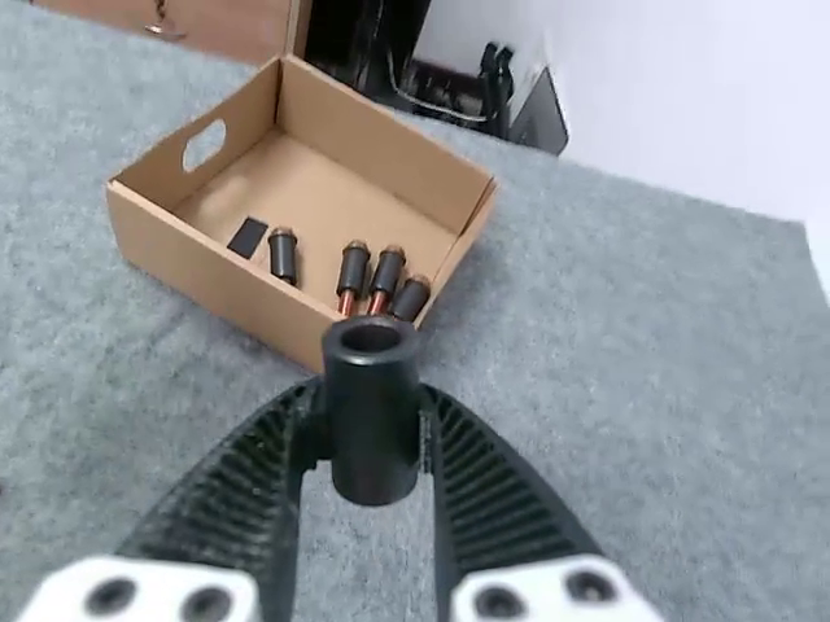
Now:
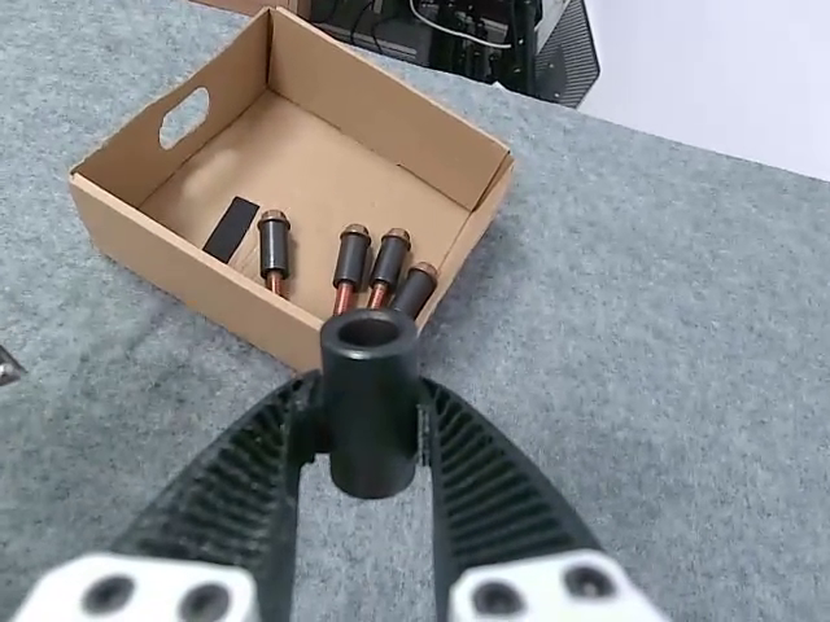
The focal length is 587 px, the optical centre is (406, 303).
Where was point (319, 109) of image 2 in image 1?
[322, 145]
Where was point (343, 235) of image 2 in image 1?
[345, 249]
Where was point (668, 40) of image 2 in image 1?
[628, 108]
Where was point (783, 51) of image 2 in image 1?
[731, 109]
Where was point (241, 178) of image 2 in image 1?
[252, 201]
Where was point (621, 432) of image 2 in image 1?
[604, 429]
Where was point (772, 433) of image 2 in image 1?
[743, 434]
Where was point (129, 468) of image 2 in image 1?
[148, 449]
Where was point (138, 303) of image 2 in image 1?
[158, 304]
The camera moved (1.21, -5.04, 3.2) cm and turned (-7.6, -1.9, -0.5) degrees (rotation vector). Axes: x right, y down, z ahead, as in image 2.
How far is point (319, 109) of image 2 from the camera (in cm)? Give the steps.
Same point in image 1: (322, 145)
Lens distortion: small
Without the rotation = (322, 145) rotated by (7.6, 1.9, 0.5) degrees = (340, 58)
Parallax in y = 58 − 109 = -51 px
Pixels from centre = 58 − 303 = -245 px
Depth = (focal length × move down − pixels from centre × move ahead) ÷ parallax = (587 × (-5.04) − (-245) × 3.2) ÷ (-51) = (-2958.48 − (-784)) ÷ (-51) = -2174.48 ÷ (-51) = 42.6 cm
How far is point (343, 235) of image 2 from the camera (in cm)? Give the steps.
Same point in image 1: (345, 249)
Lens distortion: small
Without the rotation = (345, 249) rotated by (7.6, 1.9, 0.5) degrees = (364, 169)
Parallax in y = 169 − 235 = -66 px
Pixels from centre = 169 − 303 = -134 px
Depth = (focal length × move down − pixels from centre × move ahead) ÷ parallax = (587 × (-5.04) − (-134) × 3.2) ÷ (-66) = (-2958.48 − (-428.8)) ÷ (-66) = -2529.68 ÷ (-66) = 38.3 cm
